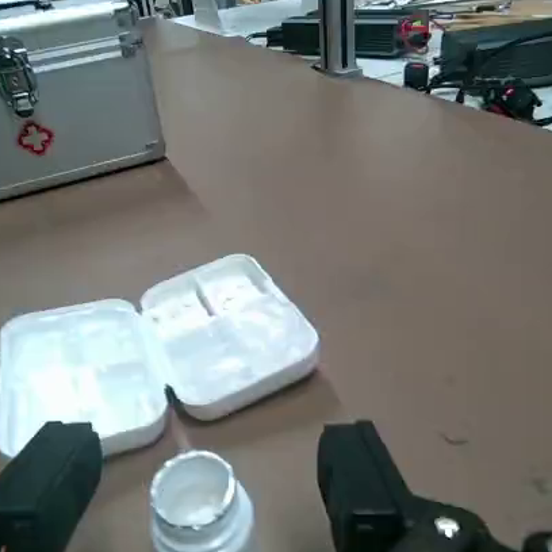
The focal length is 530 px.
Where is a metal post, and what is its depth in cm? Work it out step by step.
Pixel: (337, 61)
Opposite edges: (318, 7), (353, 7)
Size in pixels = 353 − 318 = 35 px
Real size ≈ 5.0 cm
Depth = focal length × real size ÷ size in pixels = 530 × 5.0 ÷ 35 = 75.7 cm
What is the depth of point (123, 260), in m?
0.393
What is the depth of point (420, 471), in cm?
21.5
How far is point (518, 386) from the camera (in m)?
0.247
